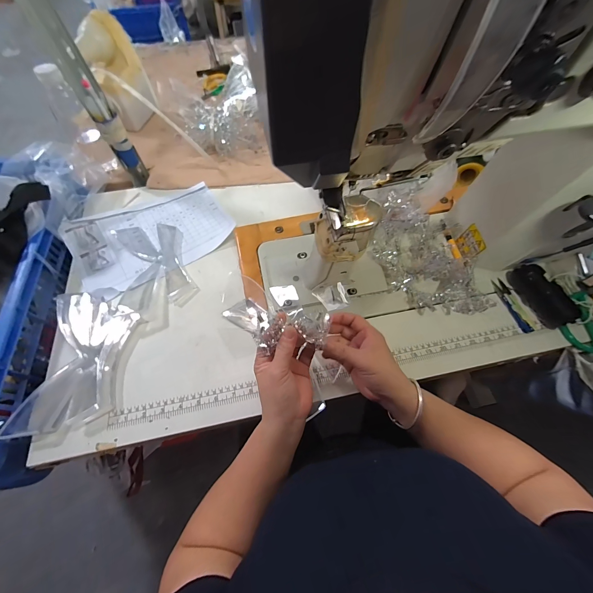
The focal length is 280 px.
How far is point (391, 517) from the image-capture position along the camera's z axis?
23.5 centimetres

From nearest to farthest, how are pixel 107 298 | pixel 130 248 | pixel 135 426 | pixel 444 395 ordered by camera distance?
pixel 135 426, pixel 107 298, pixel 130 248, pixel 444 395

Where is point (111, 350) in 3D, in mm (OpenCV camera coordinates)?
(-287, 84, 437)

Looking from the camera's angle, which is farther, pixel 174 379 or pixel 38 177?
pixel 38 177

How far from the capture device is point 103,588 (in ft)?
2.758

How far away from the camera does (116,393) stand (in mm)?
414

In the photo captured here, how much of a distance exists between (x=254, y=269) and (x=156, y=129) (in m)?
0.550

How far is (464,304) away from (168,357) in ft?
1.599

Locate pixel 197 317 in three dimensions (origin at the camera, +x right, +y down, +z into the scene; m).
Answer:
(-0.168, 0.036, 0.479)

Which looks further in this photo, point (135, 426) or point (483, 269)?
point (483, 269)

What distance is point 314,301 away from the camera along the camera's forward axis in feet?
1.571

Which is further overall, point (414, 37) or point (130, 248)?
point (130, 248)

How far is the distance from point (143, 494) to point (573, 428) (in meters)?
1.512

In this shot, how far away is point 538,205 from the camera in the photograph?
38.4 centimetres

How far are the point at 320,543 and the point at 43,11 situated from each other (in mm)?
731

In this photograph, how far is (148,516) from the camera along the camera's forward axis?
2.963 ft

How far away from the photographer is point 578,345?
1.432ft

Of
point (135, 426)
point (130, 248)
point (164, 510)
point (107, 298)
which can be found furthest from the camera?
point (164, 510)

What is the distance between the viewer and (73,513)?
893mm

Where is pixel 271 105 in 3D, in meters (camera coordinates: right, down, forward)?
(-0.014, -0.112, 0.166)

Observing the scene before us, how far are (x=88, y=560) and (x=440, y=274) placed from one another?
1267mm

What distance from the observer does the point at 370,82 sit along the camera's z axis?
158 millimetres

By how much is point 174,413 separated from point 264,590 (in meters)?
0.258
